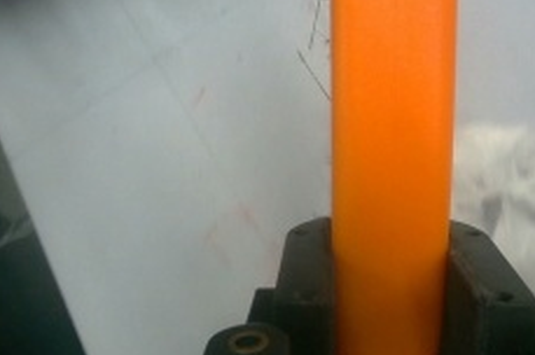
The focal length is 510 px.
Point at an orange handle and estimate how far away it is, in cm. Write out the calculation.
Pixel: (393, 129)
Edges: (332, 233), (447, 233)
Size in the image = 447 - 332 = 115 px
True size ~ 2.0 cm
Distance = focal length * true size / size in the image = 510 * 2.0 / 115 = 8.9 cm
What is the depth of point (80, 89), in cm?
30.2
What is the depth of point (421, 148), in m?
0.085
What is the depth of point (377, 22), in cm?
8.1
